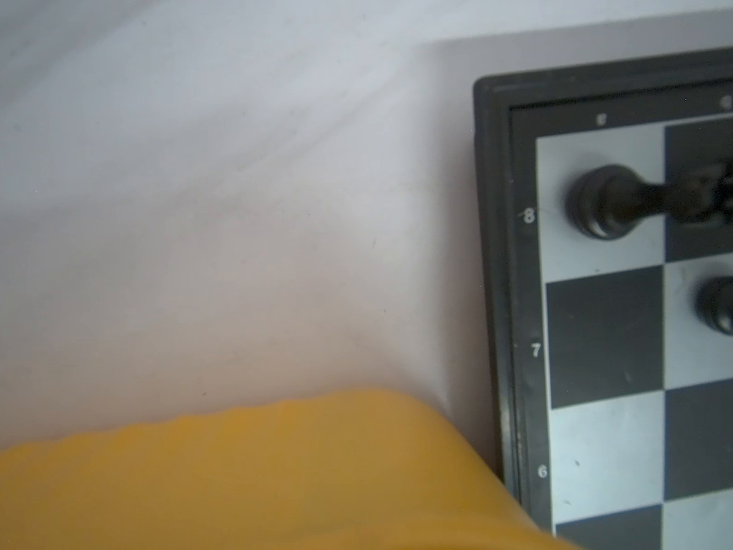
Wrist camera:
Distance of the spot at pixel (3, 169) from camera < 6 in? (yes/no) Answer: Yes
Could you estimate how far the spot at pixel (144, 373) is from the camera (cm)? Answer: Roughly 9.7 cm.
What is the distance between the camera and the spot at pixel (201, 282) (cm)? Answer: It's about 9.5 cm away.
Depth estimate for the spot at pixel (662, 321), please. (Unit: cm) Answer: Approximately 9.4 cm.
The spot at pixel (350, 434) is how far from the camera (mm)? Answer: The spot at pixel (350, 434) sits about 75 mm away.
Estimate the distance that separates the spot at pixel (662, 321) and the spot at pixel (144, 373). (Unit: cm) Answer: 15.8 cm
